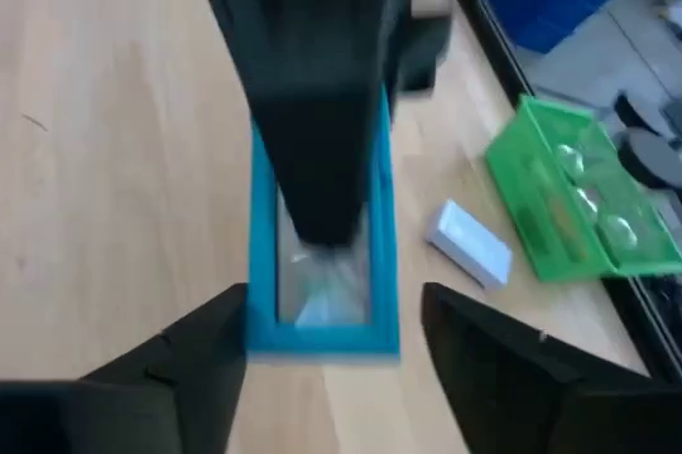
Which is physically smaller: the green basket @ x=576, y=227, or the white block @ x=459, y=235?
The white block

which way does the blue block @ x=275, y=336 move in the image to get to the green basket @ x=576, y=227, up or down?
Up

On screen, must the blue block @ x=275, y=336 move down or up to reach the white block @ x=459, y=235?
Up

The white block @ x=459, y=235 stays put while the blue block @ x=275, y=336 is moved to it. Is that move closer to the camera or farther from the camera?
Farther

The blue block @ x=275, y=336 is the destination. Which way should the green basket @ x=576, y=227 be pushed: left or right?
Left

